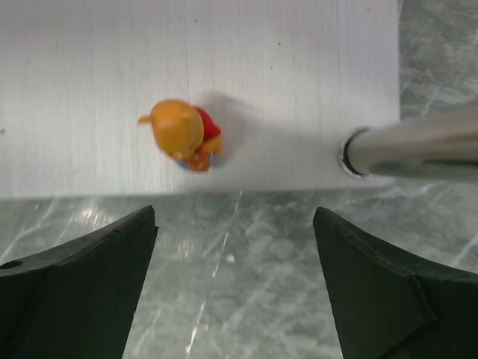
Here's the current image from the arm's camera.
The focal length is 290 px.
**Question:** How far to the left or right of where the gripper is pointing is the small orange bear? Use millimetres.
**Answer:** 19mm to the left, more or less.

